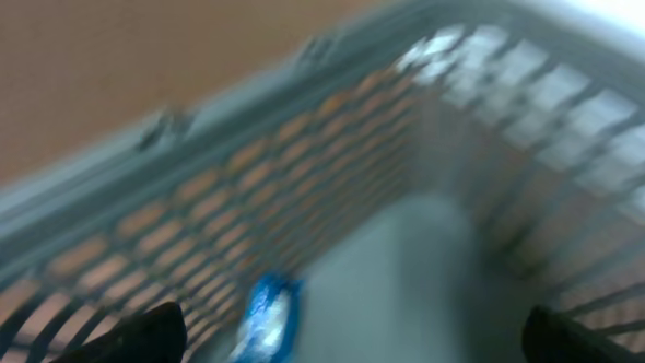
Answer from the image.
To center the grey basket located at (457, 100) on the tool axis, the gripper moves 9.4 cm right and 1.1 cm up.
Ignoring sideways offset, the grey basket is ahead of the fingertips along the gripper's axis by 25.4 cm.
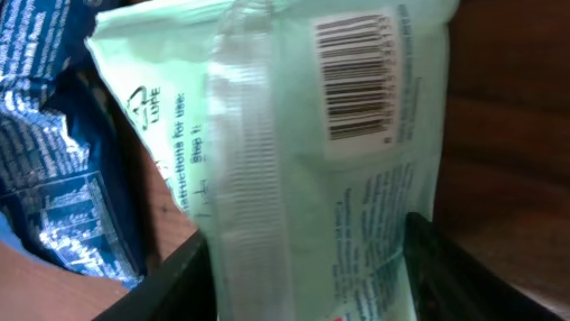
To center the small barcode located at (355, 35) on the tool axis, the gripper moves 1.0 cm right and 5.7 cm up.
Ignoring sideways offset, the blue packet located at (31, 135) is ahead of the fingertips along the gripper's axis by 3.1 cm.
